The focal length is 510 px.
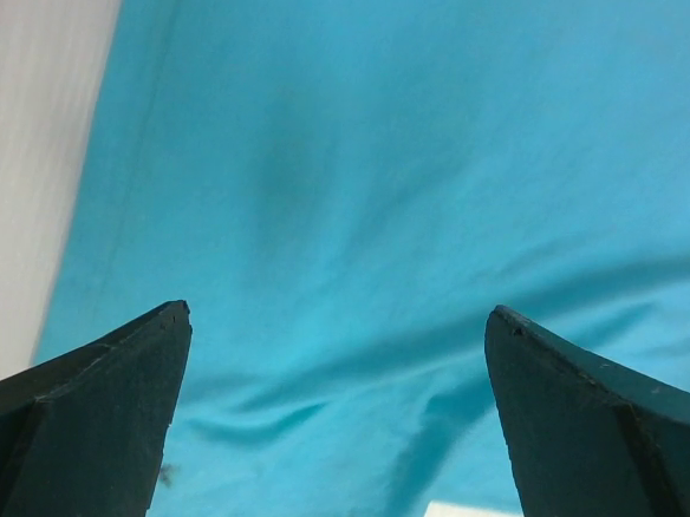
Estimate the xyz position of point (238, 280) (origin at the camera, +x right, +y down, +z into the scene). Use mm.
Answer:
(-47, 10, 224)

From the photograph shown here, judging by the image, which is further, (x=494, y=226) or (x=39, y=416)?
(x=494, y=226)

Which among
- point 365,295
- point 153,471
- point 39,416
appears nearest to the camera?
point 39,416

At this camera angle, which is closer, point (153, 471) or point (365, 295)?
point (153, 471)

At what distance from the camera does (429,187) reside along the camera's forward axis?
23.5cm

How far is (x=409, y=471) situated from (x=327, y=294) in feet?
0.398

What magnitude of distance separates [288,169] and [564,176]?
0.137 meters

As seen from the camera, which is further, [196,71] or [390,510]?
[390,510]

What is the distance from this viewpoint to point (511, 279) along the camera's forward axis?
0.263m

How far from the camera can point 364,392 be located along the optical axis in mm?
261

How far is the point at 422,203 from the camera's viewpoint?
0.237m

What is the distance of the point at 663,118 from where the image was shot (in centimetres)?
25.9

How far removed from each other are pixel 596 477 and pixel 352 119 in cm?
16.6

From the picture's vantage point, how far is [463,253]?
0.251 metres

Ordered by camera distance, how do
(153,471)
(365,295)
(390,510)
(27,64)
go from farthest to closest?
(390,510) → (365,295) → (27,64) → (153,471)

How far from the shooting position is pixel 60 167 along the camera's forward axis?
19.2 centimetres

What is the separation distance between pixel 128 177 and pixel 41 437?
14.2 cm

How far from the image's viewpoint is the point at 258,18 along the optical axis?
194mm

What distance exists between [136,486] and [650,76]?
0.909 ft

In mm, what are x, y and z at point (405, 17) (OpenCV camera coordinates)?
(25, -100, 209)

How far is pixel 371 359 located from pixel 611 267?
141mm

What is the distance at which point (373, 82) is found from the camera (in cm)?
21.4

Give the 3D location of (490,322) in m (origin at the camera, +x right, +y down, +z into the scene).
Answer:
(0.041, 0.018, 0.146)
